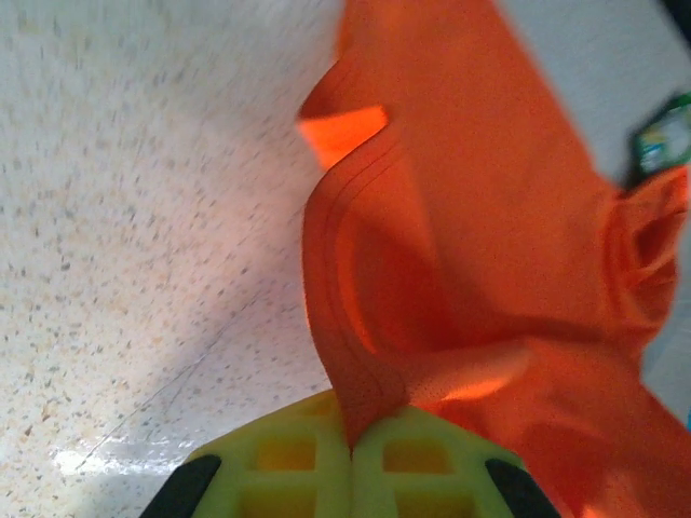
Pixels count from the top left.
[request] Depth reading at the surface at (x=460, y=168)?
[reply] about 13.1 inches
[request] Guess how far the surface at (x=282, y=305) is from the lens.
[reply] about 10.7 inches
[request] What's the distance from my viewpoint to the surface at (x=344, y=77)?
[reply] about 10.8 inches
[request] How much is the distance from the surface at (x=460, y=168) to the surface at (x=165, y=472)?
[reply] about 11.5 inches
